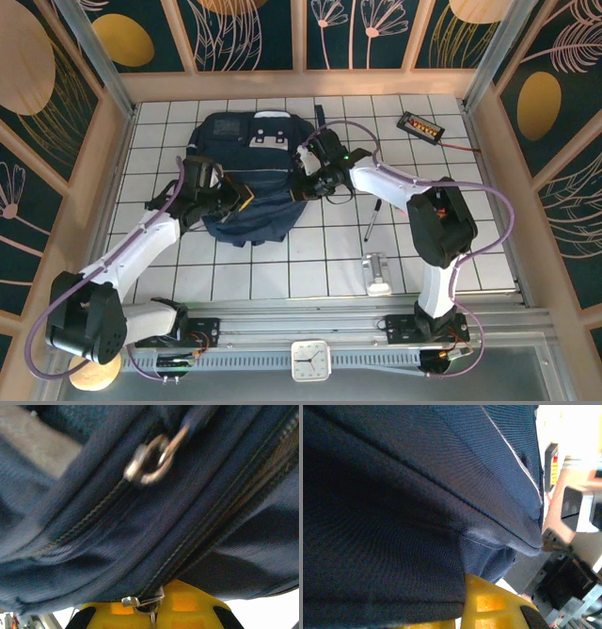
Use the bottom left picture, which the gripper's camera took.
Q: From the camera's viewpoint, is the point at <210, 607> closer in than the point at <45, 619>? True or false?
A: true
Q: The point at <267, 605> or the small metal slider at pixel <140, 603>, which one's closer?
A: the small metal slider at pixel <140, 603>
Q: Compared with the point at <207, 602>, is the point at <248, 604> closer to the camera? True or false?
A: false
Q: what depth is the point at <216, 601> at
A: around 2.6 inches
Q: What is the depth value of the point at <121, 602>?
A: around 2.8 inches
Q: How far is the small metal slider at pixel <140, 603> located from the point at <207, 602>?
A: around 0.9 inches
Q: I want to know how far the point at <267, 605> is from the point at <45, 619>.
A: around 13.8 inches
